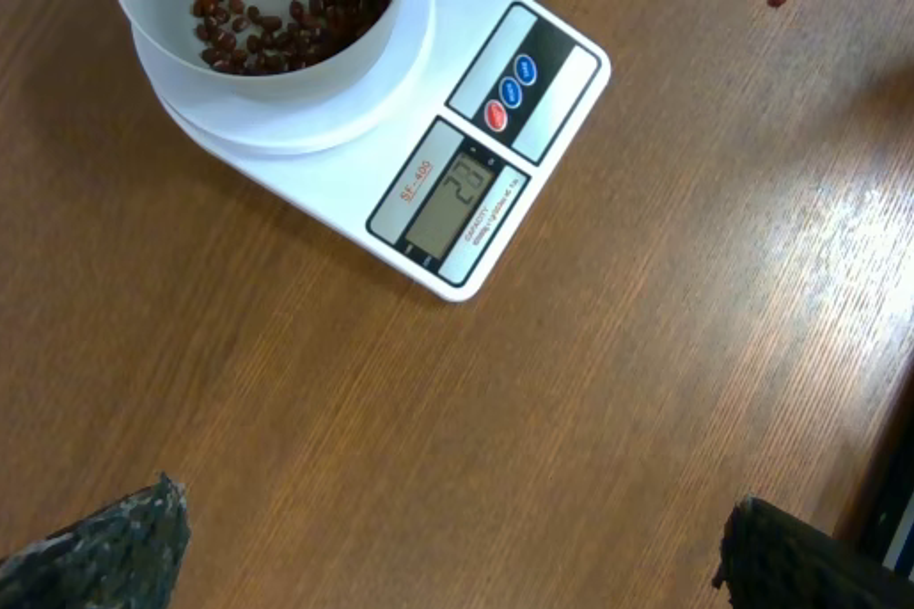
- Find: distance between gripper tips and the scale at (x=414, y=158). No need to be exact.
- 22 centimeters.
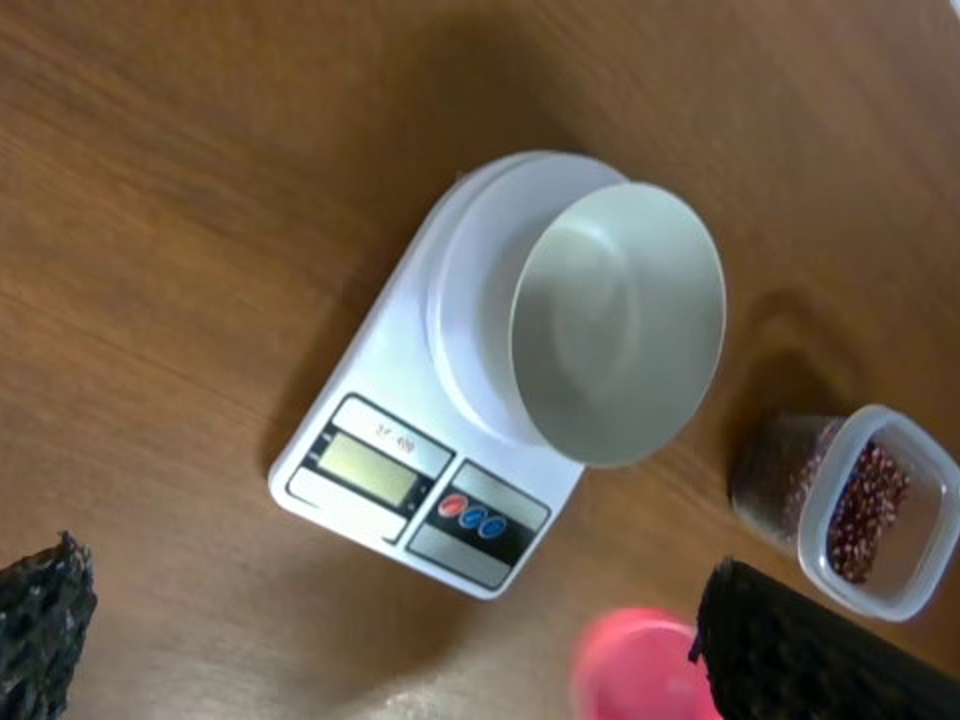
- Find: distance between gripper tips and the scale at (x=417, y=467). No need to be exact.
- 22 centimeters.
